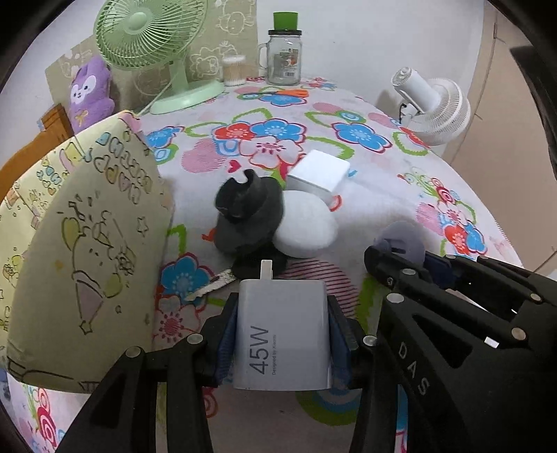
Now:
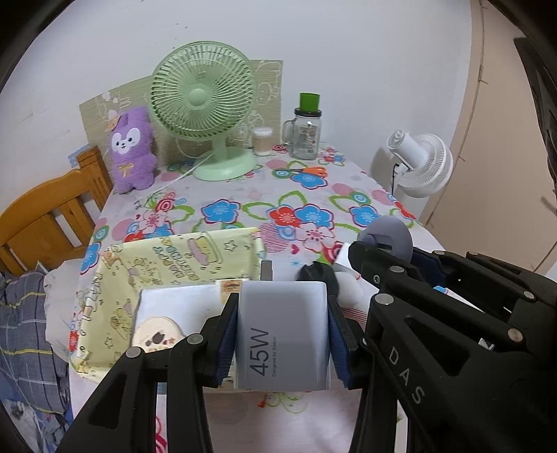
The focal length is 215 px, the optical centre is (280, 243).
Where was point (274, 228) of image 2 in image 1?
[213, 143]
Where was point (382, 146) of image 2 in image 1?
[387, 88]
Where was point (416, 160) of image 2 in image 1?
[427, 102]
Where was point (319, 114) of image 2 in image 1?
[298, 32]
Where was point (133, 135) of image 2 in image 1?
[89, 83]
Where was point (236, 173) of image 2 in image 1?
[194, 101]
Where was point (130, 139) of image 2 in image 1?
[85, 88]
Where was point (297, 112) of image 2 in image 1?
[271, 32]
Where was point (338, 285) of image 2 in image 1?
[283, 210]
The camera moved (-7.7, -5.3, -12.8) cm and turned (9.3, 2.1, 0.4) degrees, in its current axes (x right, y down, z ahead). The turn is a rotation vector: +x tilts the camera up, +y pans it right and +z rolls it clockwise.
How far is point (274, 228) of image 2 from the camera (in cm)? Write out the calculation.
In image 1: (213, 143)
Lens distortion: too large to triangulate
Depth ≈ 36.2 cm
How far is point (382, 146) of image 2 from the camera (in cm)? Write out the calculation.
In image 1: (387, 88)
Lens distortion: too large to triangulate
Depth ≈ 78.8 cm
